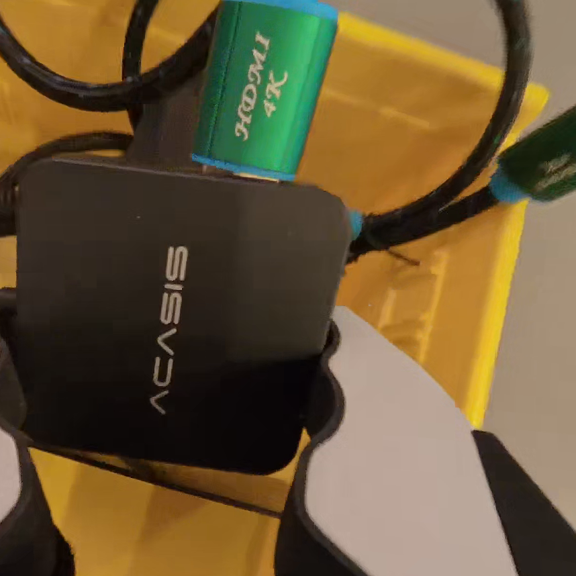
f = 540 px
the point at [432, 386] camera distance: 10.4 cm
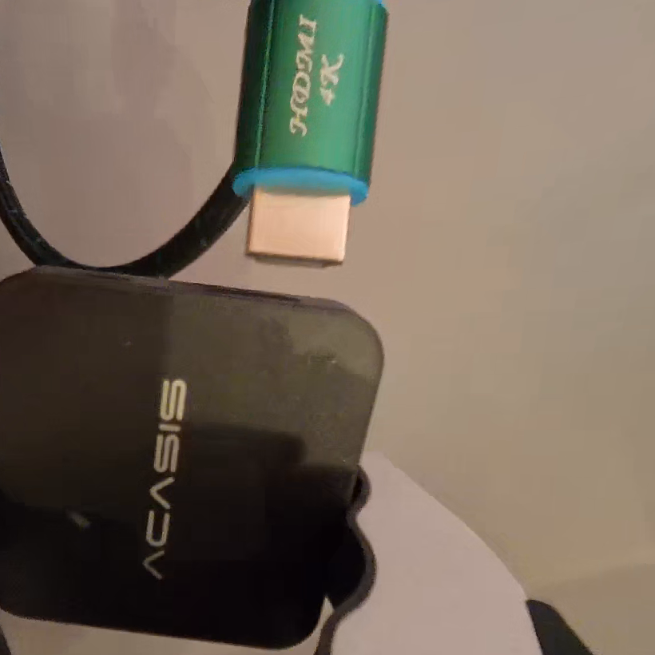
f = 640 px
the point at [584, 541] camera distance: 24.8 cm
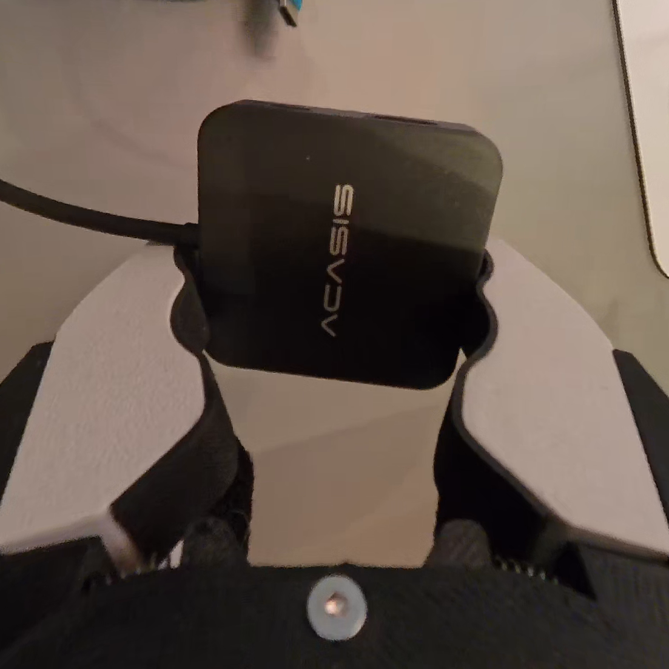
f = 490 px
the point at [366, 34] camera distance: 22.6 cm
